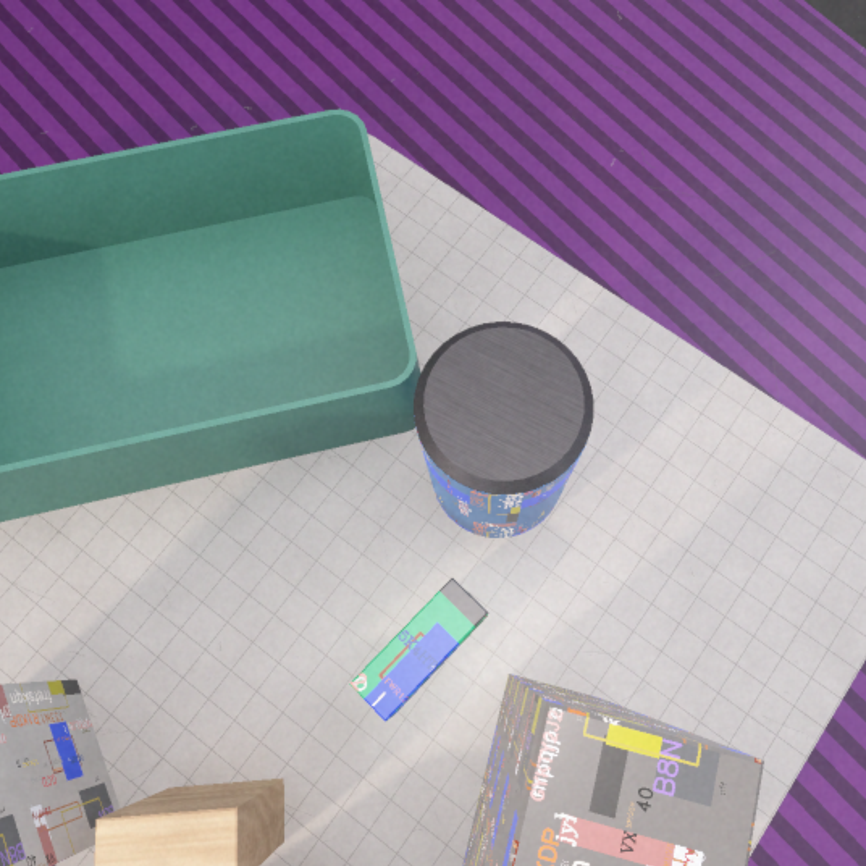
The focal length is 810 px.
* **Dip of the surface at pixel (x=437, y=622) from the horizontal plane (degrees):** 0 deg
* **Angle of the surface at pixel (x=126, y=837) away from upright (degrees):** 90 deg
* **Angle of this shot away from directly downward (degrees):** 16 deg
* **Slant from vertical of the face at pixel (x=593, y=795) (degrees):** 90 deg
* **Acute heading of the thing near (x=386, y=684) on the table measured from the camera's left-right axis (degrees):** 45 deg
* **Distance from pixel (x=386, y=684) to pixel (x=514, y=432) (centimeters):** 13cm
